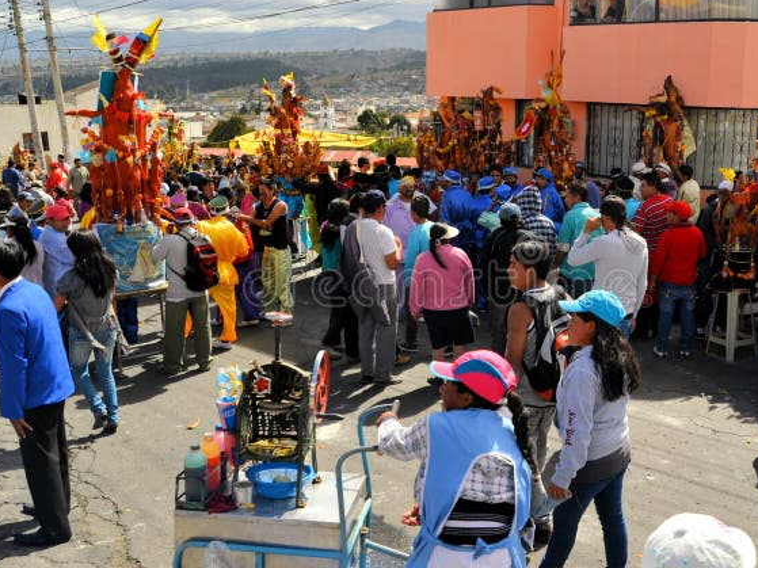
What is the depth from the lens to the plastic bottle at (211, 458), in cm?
366.2
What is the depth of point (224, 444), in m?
3.855
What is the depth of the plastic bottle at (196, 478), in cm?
358.8
